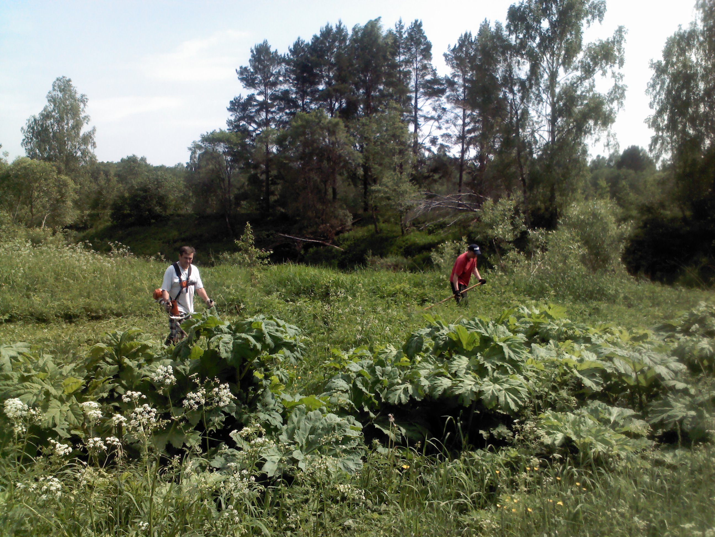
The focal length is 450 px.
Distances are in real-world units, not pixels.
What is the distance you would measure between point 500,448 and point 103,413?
294 centimetres

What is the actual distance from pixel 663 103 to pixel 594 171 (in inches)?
509

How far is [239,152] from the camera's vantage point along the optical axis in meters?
39.4

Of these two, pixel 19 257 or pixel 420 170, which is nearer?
pixel 19 257

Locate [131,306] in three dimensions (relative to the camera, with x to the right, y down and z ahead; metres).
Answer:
(-4.82, 0.80, 9.67)

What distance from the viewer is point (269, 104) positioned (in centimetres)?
4253

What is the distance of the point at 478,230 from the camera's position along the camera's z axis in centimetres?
2514

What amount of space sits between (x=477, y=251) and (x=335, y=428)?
725cm

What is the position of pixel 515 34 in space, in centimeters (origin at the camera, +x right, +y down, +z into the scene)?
(959, -1419, 2750)

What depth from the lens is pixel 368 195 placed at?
120 ft

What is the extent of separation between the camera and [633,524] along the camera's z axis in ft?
6.72

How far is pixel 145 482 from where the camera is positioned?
2604 millimetres

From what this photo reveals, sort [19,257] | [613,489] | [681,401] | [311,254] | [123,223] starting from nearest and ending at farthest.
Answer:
1. [613,489]
2. [681,401]
3. [19,257]
4. [311,254]
5. [123,223]

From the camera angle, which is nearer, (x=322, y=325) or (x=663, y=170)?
(x=322, y=325)

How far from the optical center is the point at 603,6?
25.3m

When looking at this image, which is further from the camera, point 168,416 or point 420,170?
point 420,170

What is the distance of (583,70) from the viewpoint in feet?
84.7

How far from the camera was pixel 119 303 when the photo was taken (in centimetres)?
976

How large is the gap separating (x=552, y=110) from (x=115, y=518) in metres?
29.4

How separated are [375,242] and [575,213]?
16143mm

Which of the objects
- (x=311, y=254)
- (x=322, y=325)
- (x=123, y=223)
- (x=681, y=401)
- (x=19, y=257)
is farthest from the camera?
(x=123, y=223)

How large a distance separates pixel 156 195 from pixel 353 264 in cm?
2958

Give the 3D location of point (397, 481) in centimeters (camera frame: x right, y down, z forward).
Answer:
(25, 135, 289)
